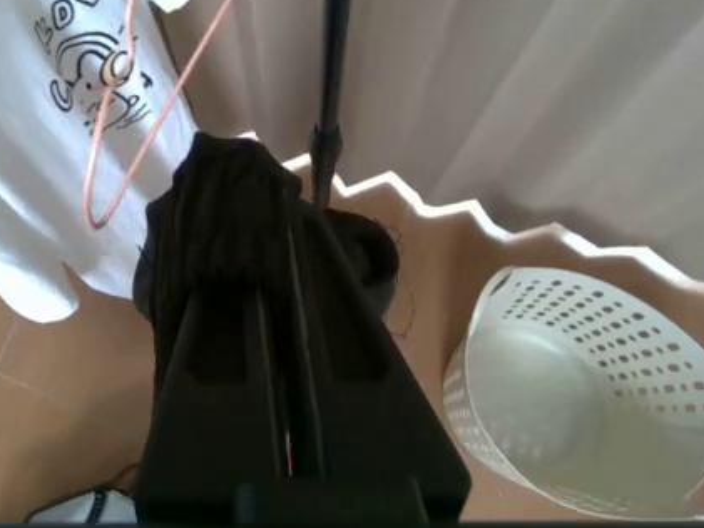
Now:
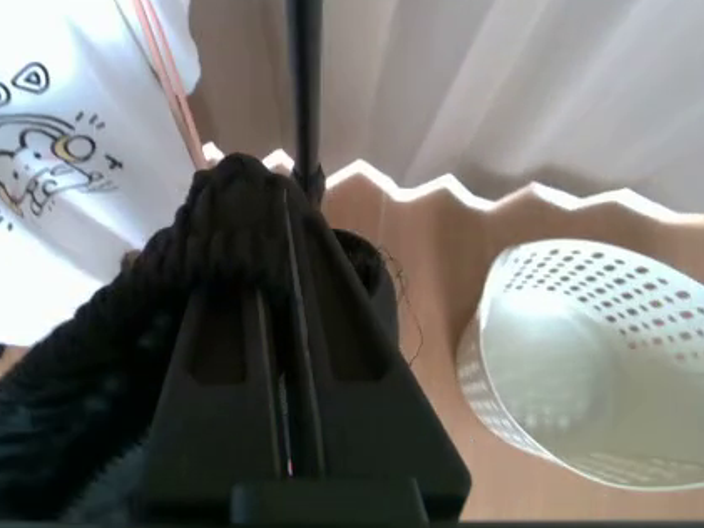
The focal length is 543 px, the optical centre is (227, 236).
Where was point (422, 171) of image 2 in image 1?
[448, 191]
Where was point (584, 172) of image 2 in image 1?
[603, 222]
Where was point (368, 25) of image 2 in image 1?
[417, 38]
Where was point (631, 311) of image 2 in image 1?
[622, 358]
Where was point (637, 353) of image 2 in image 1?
[622, 400]
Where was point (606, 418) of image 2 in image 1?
[579, 457]
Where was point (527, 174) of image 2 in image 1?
[549, 213]
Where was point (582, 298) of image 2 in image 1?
[578, 338]
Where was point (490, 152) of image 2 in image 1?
[516, 185]
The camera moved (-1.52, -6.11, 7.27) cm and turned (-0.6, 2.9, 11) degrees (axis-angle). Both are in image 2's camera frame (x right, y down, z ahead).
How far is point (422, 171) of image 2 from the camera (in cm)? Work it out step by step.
Same point in image 1: (448, 191)
Lens distortion: small
Corrected for the turn = (448, 191) rotated by (0.6, -2.9, -11) degrees = (404, 148)
Disparity in y = 148 - 171 = -23 px
Pixels from centre = 148 - 236 = -88 px
Depth = (focal length × move down - pixels from centre × move ahead) / disparity = (543 × (-6.11) - (-88) × 7.27) / (-23) = (-3317.73 - (-639.76)) / (-23) = -2677.97 / (-23) = 116.4 cm
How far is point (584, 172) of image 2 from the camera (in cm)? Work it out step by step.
Same point in image 1: (603, 222)
Lens distortion: small
Corrected for the turn = (603, 222) rotated by (0.6, -2.9, -11) degrees = (554, 150)
Disparity in x = 554 - 584 = -30 px
Pixels from centre = 554 - 227 = 327 px
Depth = (focal length × move right - pixels from centre × move ahead) / disparity = (543 × (-1.52) - 327 × 7.27) / (-30) = (-825.36 - 2377.29) / (-30) = -3202.65 / (-30) = 106.8 cm
